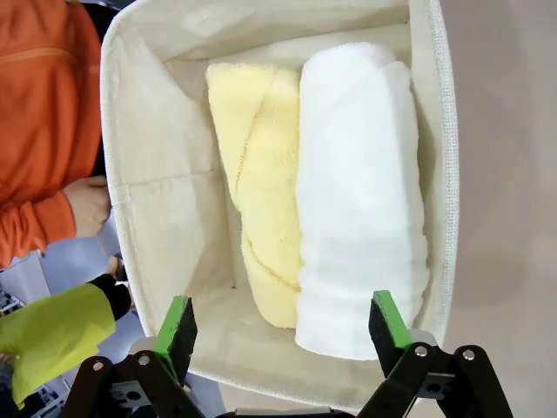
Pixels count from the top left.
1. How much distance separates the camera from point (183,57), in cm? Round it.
26 cm
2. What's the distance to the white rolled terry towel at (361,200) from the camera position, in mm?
185 mm
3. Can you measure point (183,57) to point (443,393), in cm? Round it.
30 cm
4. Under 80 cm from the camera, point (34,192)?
yes
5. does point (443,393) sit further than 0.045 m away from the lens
yes
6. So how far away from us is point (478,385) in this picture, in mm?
78 mm
